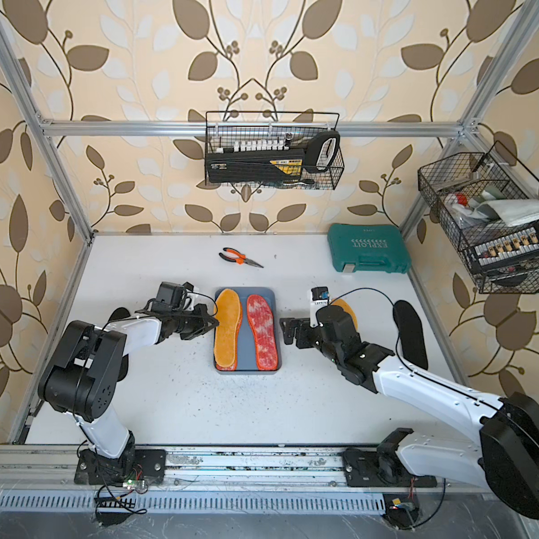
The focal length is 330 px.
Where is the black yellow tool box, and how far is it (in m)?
(223, 165), 0.840 m
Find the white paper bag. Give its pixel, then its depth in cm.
(509, 213), 65.2 cm
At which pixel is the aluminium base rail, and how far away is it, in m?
(0, 466), 0.771 m
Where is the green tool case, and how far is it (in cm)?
(353, 247), 113.4 cm
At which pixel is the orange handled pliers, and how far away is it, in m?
(240, 258), 1.144 m
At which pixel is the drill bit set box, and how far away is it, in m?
(531, 241), 0.663 m
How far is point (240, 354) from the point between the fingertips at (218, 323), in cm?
11.2
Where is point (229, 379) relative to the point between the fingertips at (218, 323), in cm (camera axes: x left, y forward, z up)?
-3.1, -5.2, -14.2
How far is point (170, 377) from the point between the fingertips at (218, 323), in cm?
19.3
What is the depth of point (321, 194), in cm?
113.4
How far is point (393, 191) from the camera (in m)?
1.115
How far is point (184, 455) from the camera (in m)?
0.778
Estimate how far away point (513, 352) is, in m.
0.799
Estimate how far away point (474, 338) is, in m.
0.919
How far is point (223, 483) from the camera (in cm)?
73.8
